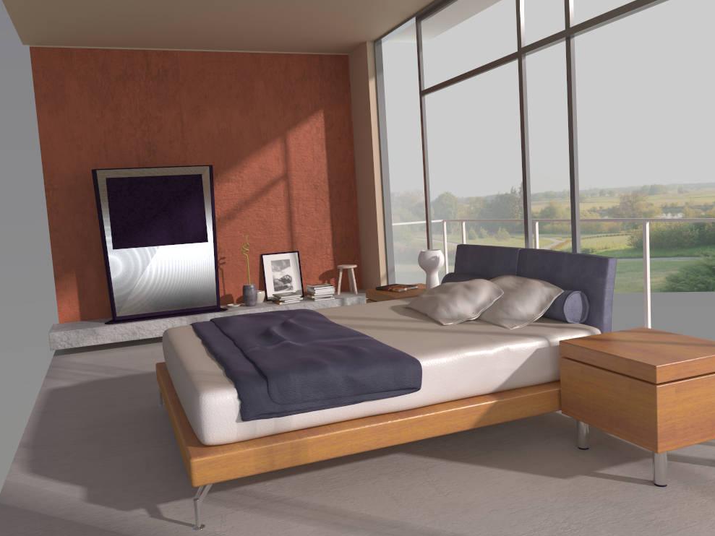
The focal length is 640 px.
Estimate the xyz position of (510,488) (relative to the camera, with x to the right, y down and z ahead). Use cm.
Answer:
(70, 100, 292)

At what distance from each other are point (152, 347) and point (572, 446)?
4.55 meters

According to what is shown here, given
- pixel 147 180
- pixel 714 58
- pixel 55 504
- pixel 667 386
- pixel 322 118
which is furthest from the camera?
pixel 714 58

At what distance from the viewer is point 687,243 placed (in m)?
21.8

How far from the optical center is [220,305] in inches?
289

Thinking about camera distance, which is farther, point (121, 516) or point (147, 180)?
point (147, 180)

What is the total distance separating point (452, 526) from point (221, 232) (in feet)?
17.5

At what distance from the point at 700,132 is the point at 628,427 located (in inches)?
850

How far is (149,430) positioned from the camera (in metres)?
4.01

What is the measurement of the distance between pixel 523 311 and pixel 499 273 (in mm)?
862

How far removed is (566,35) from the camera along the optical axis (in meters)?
4.36

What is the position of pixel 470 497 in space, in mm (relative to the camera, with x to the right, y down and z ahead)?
(501, 1020, 2856)

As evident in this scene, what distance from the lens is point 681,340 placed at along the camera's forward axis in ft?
10.3

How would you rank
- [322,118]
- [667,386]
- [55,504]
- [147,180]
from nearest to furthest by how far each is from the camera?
1. [667,386]
2. [55,504]
3. [147,180]
4. [322,118]

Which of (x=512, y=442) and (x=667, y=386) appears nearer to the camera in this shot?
(x=667, y=386)

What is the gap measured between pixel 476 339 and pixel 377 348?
57 centimetres

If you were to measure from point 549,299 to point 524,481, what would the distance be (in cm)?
117

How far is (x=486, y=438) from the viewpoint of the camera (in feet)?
11.6

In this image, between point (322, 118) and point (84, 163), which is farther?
point (322, 118)

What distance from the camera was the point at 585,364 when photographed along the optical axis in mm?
3149

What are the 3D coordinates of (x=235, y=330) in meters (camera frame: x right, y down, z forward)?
(-0.76, 0.39, 3.98)

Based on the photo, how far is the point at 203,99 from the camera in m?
7.18

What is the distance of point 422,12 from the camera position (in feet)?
20.3
